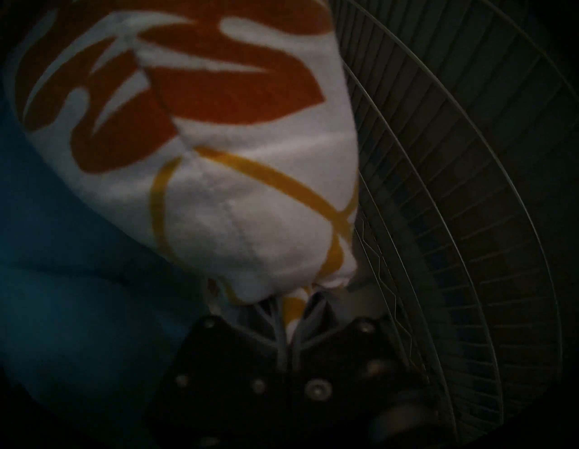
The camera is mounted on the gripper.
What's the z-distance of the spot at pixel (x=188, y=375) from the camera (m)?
About 0.051 metres.
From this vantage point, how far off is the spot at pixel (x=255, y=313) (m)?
I'd estimate 0.081 metres.
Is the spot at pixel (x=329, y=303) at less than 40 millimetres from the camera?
no
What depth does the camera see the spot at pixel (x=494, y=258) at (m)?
Roughly 0.141 metres.
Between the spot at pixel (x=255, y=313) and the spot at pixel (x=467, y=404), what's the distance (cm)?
Roughly 29.1 centimetres in a straight line.
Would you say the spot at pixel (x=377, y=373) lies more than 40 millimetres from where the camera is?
yes
